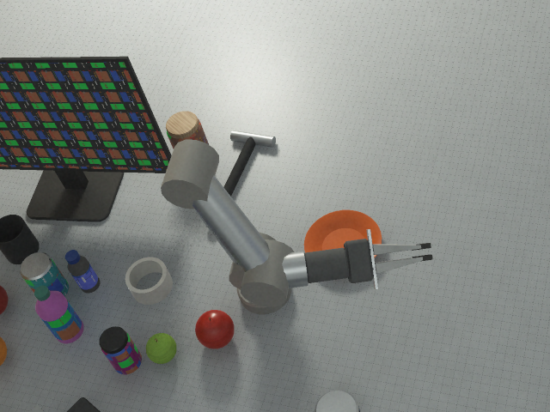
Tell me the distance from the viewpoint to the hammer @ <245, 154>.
About 2.24 m.
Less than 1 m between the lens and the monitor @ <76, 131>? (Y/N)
N.
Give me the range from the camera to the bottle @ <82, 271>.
About 2.05 m.
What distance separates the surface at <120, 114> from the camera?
About 2.02 m.
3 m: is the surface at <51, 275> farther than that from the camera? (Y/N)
N.
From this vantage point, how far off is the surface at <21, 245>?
About 2.17 m.
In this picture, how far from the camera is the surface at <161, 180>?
About 2.28 m.
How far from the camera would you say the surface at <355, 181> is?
About 2.16 m.
